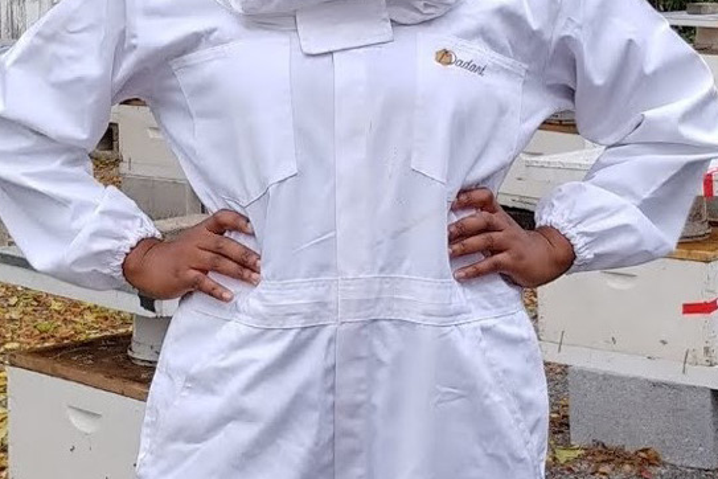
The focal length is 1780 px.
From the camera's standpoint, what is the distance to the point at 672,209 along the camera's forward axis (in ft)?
8.40

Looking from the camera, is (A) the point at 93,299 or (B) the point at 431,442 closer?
(B) the point at 431,442

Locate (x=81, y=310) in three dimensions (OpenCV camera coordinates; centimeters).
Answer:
(-121, 31, 791)

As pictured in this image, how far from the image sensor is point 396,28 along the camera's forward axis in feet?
7.58

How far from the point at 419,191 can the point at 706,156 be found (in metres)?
0.46

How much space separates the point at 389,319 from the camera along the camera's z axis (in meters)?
2.30

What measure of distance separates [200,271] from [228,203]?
0.33 feet

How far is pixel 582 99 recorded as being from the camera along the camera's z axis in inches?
98.6

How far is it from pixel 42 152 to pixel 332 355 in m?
0.49

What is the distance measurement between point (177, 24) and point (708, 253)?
3.39 m

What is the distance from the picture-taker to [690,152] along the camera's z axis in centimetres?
249

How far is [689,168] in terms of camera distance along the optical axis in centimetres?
252

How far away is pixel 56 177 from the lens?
7.99 ft

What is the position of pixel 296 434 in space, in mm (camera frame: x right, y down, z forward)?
(-78, 248, 2288)

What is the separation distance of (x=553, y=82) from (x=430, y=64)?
0.26 meters

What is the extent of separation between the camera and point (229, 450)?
2.29m

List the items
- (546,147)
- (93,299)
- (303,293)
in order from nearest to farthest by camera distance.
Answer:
(303,293) → (93,299) → (546,147)

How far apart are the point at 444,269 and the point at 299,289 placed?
193 millimetres

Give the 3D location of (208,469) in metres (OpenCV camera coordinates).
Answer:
(-0.19, 0.29, 2.31)

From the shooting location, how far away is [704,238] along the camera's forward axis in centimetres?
562

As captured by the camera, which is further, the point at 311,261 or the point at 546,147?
the point at 546,147

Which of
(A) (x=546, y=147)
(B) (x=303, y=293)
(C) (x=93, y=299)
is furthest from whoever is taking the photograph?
(A) (x=546, y=147)

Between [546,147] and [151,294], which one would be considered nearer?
[151,294]
